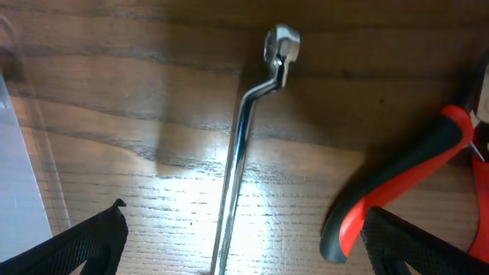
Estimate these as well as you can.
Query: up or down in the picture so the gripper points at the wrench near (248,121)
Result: up
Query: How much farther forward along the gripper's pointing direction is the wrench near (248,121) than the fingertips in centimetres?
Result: 2.6 cm
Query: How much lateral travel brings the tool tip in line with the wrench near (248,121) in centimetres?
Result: 0.3 cm to the right
